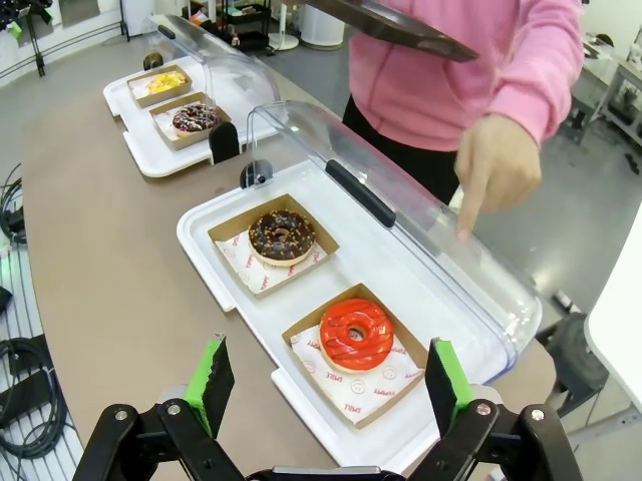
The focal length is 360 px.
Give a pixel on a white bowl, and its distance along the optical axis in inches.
Not in this picture.
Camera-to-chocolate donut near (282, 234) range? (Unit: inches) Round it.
20
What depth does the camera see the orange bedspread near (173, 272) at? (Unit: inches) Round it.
Can't see any orange bedspread.
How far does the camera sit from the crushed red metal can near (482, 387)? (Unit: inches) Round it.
No crushed red metal can in this image.
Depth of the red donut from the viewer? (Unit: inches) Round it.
18
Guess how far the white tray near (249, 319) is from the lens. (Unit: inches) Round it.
18
